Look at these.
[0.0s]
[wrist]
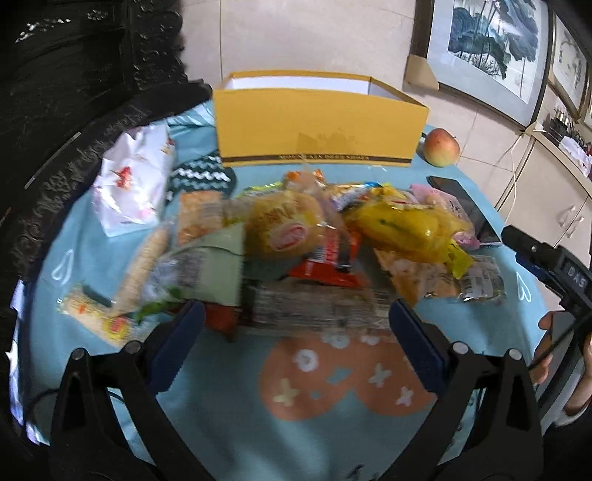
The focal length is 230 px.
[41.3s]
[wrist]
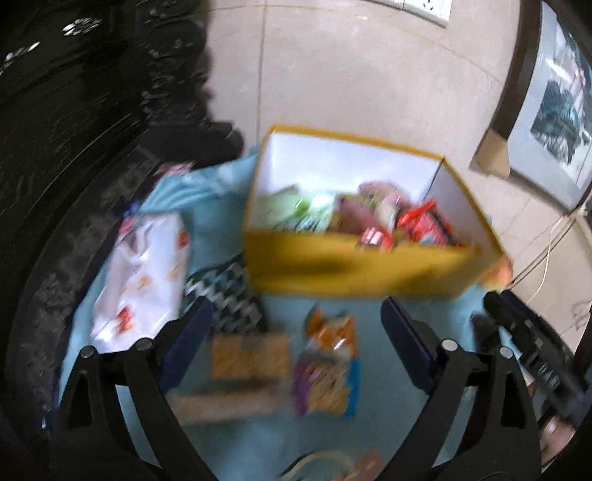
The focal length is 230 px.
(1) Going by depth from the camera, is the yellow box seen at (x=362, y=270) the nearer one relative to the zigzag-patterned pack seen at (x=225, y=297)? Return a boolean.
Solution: True
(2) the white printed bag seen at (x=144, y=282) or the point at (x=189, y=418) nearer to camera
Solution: point at (x=189, y=418)
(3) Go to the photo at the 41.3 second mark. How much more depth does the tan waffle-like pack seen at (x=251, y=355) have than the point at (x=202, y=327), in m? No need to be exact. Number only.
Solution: 0.11
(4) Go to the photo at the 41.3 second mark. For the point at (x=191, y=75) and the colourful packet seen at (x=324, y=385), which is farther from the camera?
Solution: point at (x=191, y=75)
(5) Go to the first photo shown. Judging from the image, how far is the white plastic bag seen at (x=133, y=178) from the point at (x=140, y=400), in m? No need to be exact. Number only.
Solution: 0.27
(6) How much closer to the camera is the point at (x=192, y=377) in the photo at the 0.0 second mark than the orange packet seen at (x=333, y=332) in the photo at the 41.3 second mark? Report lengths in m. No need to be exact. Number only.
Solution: 0.10
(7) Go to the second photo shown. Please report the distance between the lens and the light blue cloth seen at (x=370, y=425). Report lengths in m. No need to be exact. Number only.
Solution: 0.18
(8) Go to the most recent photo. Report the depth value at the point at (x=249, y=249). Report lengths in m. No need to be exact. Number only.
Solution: 0.20
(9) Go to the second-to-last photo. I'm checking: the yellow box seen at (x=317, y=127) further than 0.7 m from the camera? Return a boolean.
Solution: False
